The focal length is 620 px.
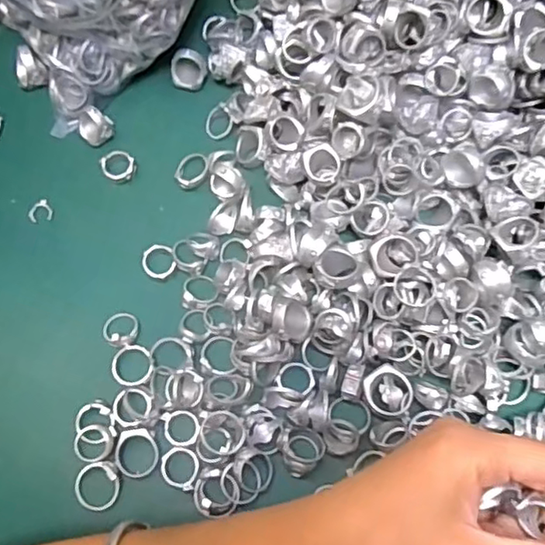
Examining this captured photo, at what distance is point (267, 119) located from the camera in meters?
0.396

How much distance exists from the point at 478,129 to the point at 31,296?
301mm

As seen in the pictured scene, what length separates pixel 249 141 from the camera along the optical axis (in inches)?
16.26

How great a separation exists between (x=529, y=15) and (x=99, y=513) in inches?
15.50

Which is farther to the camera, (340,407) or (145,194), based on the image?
(145,194)

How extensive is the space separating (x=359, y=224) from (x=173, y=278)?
122mm

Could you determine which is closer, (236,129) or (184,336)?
(184,336)

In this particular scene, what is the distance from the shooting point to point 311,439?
35.2 cm

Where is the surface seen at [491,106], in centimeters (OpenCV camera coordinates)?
(13.6, -10.5, 39.4)

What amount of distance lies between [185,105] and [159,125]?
0.024 metres

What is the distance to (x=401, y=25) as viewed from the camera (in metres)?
0.393

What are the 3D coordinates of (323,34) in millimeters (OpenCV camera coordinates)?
(32, -154, 400)

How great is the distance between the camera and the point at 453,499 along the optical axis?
0.240m

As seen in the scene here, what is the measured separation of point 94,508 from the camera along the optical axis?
0.338 meters

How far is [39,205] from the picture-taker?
40.5 centimetres

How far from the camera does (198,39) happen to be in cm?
45.1

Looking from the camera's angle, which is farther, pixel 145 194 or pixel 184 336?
pixel 145 194

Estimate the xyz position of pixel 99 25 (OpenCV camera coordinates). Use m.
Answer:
(-0.113, -0.160, 0.395)

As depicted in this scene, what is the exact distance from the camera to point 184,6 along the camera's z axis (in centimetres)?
41.3

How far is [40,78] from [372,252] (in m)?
0.264

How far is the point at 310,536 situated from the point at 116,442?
0.462 feet
